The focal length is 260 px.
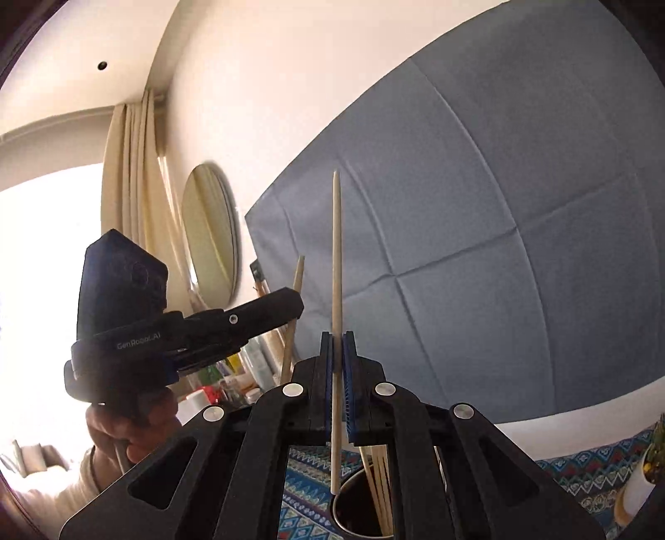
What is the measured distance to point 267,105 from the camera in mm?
521

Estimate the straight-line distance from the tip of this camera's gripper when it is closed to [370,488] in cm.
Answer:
17.6

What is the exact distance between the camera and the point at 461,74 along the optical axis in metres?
0.238

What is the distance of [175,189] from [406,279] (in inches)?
52.68

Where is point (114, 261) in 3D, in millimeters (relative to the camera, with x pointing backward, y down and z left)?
(-129, -10, 149)

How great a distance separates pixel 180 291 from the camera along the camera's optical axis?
3.606 feet

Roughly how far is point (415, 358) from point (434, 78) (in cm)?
44.9

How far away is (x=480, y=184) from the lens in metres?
0.279

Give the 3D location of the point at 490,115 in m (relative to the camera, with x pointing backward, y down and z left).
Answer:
(-0.238, -0.210, -0.206)

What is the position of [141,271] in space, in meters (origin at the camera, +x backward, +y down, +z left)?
(-0.161, -0.004, 0.150)

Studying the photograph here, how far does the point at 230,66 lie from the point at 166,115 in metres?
1.020

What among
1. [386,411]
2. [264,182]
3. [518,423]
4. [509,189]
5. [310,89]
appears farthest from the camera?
[264,182]

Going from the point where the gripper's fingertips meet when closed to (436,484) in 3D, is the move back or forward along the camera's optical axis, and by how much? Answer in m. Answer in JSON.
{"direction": "back", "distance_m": 0.092}

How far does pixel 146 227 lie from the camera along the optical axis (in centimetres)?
101.6

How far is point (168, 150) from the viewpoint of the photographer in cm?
119.2

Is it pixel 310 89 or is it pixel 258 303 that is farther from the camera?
pixel 310 89

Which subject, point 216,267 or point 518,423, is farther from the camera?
point 216,267

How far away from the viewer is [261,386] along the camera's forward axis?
0.770 m

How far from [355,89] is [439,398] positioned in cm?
56.3

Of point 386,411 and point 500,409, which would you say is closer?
point 386,411

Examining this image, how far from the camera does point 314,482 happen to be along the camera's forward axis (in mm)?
369

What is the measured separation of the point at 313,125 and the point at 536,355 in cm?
55.0

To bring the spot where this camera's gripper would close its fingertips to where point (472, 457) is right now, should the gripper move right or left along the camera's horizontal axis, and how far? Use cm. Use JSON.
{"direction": "right", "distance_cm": 3.1}

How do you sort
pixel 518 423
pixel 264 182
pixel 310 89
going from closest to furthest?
pixel 518 423 < pixel 310 89 < pixel 264 182

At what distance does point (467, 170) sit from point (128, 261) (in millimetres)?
381

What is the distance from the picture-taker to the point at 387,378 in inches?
18.19

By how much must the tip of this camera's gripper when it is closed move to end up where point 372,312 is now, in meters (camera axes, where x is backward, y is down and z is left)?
(-0.322, 0.028, -0.071)
